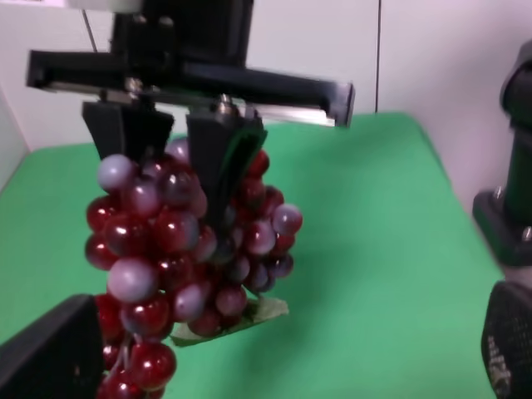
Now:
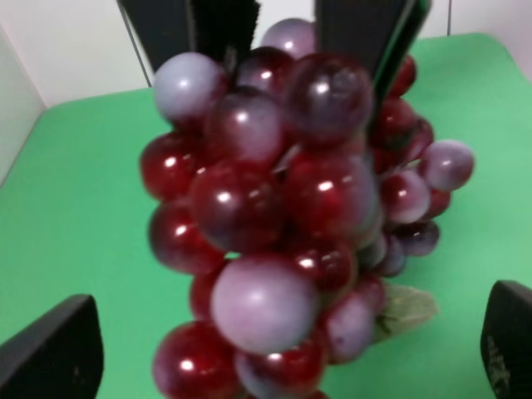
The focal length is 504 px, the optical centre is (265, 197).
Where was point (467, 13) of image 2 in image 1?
[390, 96]
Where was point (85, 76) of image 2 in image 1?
[67, 125]
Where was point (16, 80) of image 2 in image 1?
[6, 125]
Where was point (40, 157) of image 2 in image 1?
[22, 192]
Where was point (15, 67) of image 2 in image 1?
[6, 115]
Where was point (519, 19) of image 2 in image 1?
[433, 103]
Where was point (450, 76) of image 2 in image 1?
[369, 146]
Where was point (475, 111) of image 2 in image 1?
[383, 175]
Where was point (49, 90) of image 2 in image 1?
[34, 135]
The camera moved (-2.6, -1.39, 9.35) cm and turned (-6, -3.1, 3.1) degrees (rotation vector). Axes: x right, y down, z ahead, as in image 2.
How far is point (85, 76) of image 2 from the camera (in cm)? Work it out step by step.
Same point in image 1: (67, 125)
Lens distortion: small
With the camera's turn undone = (67, 125) rotated by (6, 3.1, -3.1) degrees = (89, 82)
Parallax in y = 82 - 76 = 6 px, too small to triangulate
Depth by eye ~ 59.6 cm
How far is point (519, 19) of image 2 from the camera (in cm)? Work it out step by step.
Same point in image 1: (433, 103)
Lens distortion: small
With the camera's turn undone = (433, 103) rotated by (6, 3.1, -3.1) degrees = (462, 34)
Parallax in x = 462 - 519 = -57 px
Pixels from centre = 462 - 265 = 197 px
Depth = (focal length * move right - pixels from centre * move ahead) / parallax = (504 * (-2.6) - 197 * 9.35) / (-57) = (-1310.4 - 1841.95) / (-57) = -3152.35 / (-57) = 55.3 cm
